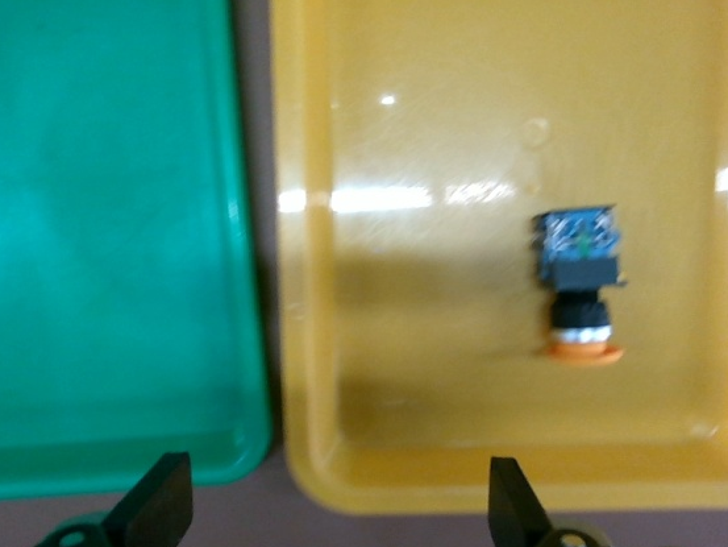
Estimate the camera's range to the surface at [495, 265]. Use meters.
0.277 meters
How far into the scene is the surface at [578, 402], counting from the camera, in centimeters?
28.1 centimeters
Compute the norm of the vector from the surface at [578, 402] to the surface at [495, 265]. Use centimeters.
9.1 centimeters
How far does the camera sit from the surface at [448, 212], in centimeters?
27.5 centimeters
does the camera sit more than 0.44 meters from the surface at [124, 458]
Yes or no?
No
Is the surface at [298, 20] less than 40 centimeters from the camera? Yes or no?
Yes
